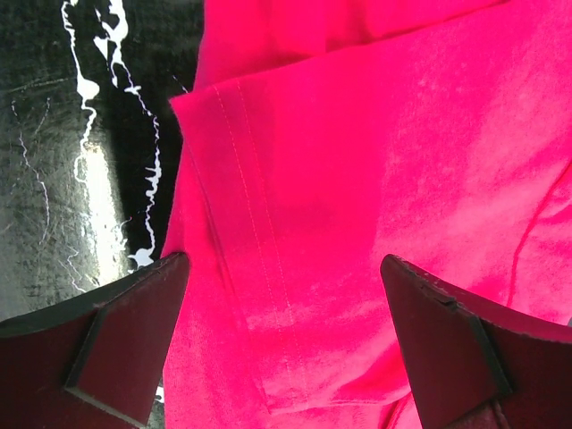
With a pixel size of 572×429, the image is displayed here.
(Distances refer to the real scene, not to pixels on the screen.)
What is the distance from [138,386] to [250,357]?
0.085 meters

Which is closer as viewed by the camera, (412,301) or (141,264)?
(412,301)

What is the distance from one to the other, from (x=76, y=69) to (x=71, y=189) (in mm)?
43

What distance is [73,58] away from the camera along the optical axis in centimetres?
11.7

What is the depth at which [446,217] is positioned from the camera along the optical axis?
173 mm

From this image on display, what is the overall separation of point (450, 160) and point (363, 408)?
153mm

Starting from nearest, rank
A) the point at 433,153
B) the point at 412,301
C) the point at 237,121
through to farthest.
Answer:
the point at 412,301
the point at 237,121
the point at 433,153

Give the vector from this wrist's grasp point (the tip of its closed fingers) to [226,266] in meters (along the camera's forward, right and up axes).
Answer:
(0.009, -0.026, -0.003)

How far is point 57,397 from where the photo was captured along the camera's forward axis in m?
0.068

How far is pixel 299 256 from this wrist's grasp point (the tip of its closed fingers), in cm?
1.5

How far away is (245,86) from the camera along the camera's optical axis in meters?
0.131

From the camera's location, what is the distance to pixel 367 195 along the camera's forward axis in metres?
0.159

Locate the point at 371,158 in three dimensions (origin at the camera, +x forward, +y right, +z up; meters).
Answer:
(0.153, 0.037, 0.026)

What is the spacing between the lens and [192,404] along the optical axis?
17.8cm

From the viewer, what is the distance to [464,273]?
0.189 meters

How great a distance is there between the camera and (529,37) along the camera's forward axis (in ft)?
0.483

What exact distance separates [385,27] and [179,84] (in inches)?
3.29

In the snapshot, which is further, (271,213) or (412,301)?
(271,213)

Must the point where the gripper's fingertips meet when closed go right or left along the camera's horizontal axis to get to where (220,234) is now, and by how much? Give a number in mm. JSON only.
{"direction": "left", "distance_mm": 27}

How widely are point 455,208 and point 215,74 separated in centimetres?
12.8

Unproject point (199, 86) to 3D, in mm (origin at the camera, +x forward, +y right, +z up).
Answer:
(128, -32, 49)

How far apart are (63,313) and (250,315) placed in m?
0.099

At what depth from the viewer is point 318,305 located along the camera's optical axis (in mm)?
173

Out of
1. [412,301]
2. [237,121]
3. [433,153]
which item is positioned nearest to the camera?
[412,301]

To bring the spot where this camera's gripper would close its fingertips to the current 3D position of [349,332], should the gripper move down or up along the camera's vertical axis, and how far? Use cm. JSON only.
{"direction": "down", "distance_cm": 4.2}

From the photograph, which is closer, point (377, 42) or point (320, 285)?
point (377, 42)

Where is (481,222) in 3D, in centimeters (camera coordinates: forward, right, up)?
(18.1, 10.1, -0.3)
